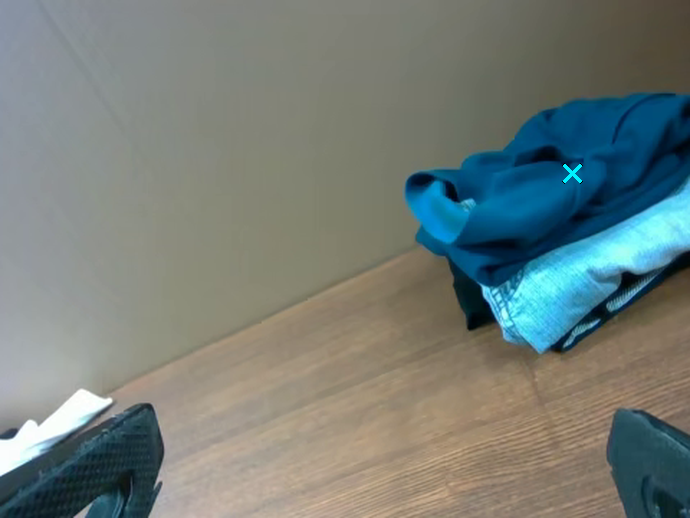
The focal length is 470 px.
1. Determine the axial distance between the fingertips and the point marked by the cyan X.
roughly 11.5in
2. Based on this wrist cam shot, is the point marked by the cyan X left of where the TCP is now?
no
